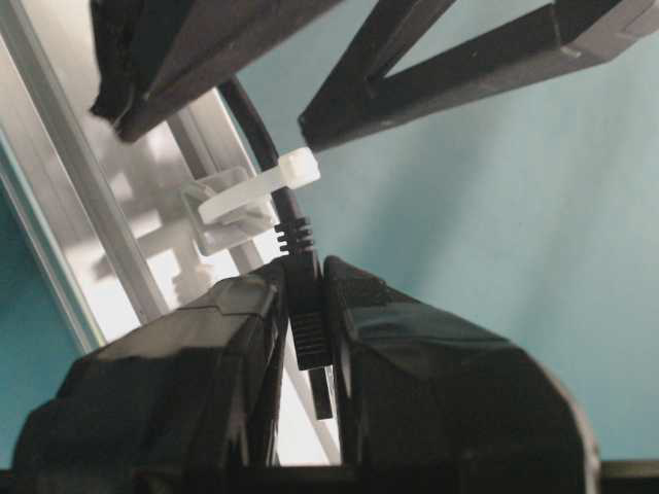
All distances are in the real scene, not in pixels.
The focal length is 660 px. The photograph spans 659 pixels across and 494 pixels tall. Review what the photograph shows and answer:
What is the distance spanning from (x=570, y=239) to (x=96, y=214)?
0.203 m

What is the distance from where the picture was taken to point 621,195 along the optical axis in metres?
0.303

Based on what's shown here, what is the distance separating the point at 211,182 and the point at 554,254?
166 millimetres

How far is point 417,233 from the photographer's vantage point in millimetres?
241

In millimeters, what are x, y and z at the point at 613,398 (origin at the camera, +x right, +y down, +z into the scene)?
(124, 66, 275)

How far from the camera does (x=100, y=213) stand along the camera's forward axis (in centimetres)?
16.0

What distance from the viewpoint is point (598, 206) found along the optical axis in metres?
0.294

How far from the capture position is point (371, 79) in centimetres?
14.7

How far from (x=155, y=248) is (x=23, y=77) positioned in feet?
0.171

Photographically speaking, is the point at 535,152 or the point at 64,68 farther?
the point at 535,152

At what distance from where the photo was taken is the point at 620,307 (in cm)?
28.8

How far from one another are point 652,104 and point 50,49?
0.949 feet

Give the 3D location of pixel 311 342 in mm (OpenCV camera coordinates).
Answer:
(-2, 24, 155)

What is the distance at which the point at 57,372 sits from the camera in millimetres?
172

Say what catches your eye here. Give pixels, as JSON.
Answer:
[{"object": "cable", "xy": [254, 128]}, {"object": "ring", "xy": [256, 189]}]

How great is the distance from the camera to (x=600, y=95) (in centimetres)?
30.9

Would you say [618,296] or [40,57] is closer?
[40,57]

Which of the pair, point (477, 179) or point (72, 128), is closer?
point (72, 128)
